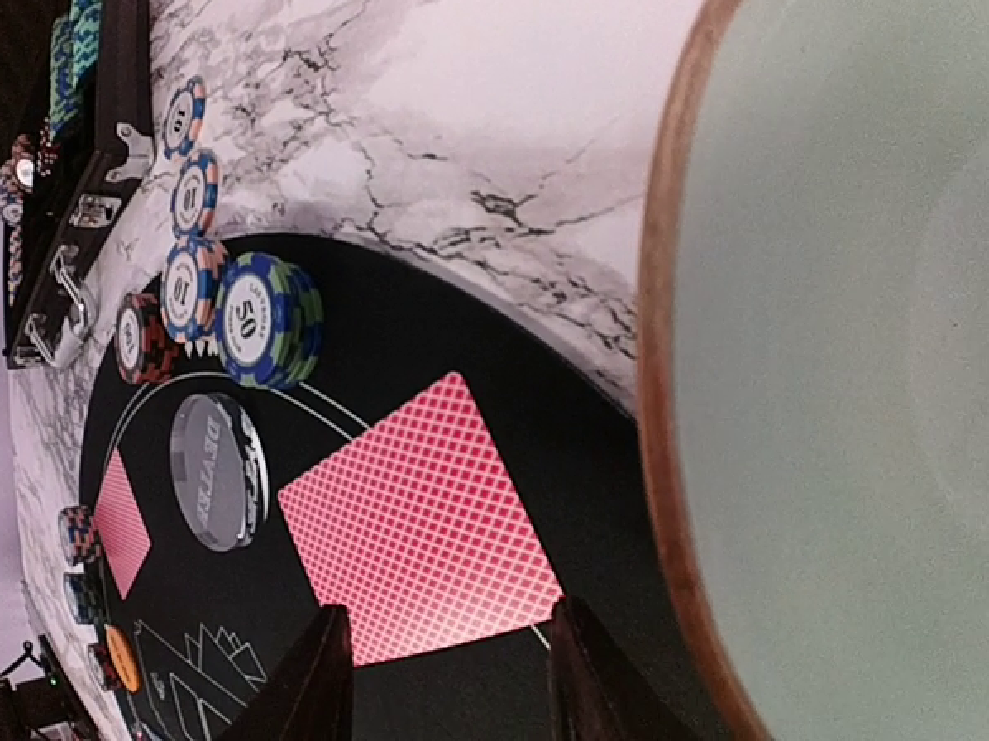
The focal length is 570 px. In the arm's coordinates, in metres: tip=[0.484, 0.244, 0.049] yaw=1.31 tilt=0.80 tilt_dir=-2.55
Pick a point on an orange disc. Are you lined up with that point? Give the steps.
Orange disc: pixel (119, 649)
Spot straight below the gripper: (545, 571)
Offset right in the picture ≈ -0.312 m
Offset up in the picture ≈ -0.149 m
Picture right, in the arm's axes = (cos(yaw), sin(yaw)) = (cos(1.31), sin(1.31)) = (0.258, 0.966)
Picture up, in the arm's axes = (-sin(yaw), cos(yaw)) = (-0.966, 0.258)
Move = offset right · picture right + offset up · picture up = -0.312 · (0.258, 0.966) + (-0.149) · (-0.966, 0.258) = (0.063, -0.340) m
Goal = tip + move = (0.484, 0.244) + (0.063, -0.340) = (0.547, -0.096) m
Distance to move = √(0.063² + (-0.340)²) = 0.346 m
Lined up (within 0.02 m)? 0.346 ≥ 0.02, so no
